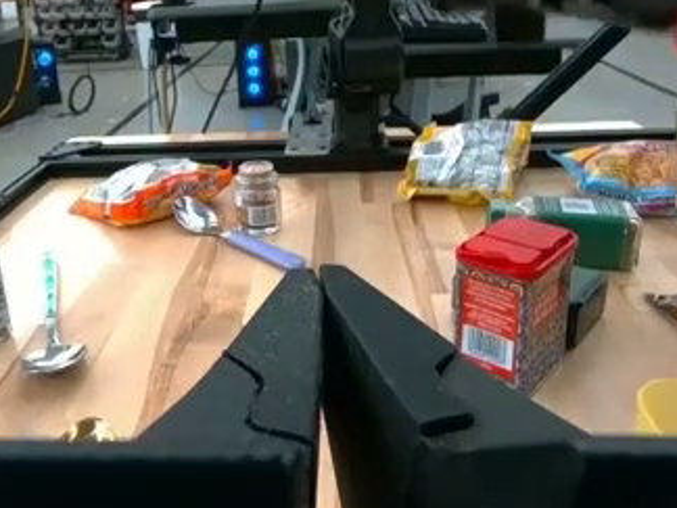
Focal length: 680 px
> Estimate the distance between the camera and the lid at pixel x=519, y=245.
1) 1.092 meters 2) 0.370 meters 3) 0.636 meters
2) 0.370 meters
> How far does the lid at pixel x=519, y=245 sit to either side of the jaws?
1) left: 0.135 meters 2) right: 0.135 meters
2) right: 0.135 meters
